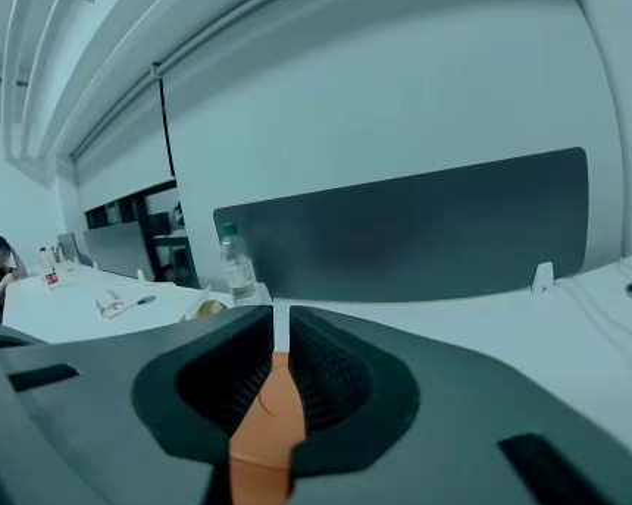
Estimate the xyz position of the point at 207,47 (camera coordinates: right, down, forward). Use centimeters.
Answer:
(-44.2, -85.5, 61.0)

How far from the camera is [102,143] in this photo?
3.589 feet

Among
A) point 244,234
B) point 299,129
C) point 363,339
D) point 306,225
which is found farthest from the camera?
point 299,129

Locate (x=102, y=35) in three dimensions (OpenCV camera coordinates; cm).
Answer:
(-105.9, -102.9, 44.3)

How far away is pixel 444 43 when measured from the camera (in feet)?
1.373

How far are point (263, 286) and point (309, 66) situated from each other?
0.688 metres

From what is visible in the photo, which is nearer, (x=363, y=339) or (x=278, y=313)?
(x=363, y=339)

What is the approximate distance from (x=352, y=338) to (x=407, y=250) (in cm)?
37.6

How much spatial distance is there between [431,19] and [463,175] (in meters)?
0.529

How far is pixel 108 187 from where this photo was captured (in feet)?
3.976

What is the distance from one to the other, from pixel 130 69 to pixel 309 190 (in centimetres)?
116.7

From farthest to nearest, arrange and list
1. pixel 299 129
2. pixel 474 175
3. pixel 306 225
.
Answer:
pixel 299 129, pixel 306 225, pixel 474 175

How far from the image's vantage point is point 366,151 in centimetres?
61.5

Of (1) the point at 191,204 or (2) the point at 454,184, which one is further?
(1) the point at 191,204

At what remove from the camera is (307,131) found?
0.643 metres

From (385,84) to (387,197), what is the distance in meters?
0.402

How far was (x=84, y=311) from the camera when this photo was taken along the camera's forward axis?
0.548 meters

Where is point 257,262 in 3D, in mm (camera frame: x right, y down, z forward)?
(-143, 27, 546)

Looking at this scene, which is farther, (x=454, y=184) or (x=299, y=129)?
(x=299, y=129)

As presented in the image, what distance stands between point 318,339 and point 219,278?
3.390 feet

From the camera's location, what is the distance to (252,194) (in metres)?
0.796

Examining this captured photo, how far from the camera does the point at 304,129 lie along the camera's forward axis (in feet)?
2.111

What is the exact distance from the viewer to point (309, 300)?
546 millimetres
